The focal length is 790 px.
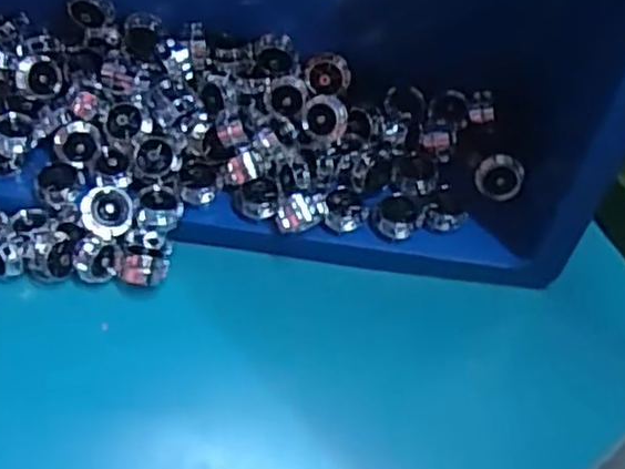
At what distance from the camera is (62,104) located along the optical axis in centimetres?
43.7

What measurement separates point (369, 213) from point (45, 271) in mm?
171

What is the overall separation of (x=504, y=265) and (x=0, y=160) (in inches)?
10.89

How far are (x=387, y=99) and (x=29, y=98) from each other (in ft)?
0.67

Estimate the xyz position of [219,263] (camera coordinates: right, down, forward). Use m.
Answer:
(-0.052, 0.016, 0.443)

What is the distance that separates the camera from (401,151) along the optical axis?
434mm

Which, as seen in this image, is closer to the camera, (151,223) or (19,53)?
(151,223)

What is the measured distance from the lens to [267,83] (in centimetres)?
44.9

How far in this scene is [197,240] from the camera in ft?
1.41

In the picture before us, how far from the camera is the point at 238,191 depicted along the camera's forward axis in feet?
1.37

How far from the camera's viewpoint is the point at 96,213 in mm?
408

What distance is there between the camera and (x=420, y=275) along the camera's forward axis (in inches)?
16.71

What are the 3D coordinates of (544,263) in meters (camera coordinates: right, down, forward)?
(0.118, 0.015, 0.404)

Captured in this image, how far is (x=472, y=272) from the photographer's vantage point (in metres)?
0.42

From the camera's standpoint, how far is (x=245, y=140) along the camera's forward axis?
1.369 feet

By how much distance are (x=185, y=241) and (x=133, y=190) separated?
39mm

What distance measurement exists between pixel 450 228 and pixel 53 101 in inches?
9.06

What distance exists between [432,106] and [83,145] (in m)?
0.20

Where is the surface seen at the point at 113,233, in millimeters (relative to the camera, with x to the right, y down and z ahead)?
(-103, -1, 408)
